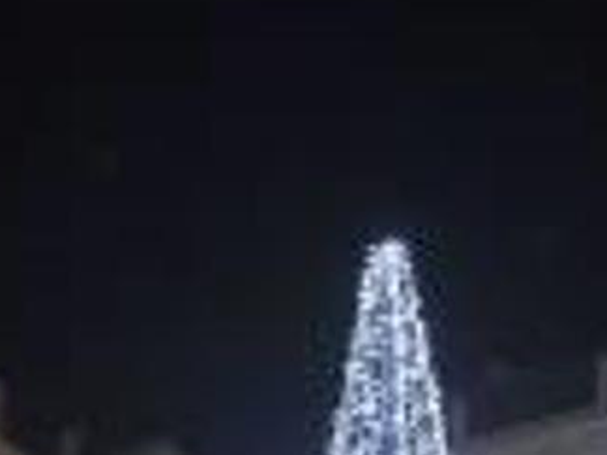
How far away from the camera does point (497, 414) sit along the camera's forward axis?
62.9 metres

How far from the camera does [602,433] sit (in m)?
60.1

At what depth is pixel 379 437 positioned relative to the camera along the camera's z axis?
45.6 m

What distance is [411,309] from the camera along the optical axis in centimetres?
4588

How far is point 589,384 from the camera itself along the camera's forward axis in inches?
2445

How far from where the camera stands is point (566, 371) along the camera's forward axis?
63407mm

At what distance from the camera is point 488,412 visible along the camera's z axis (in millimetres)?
63106
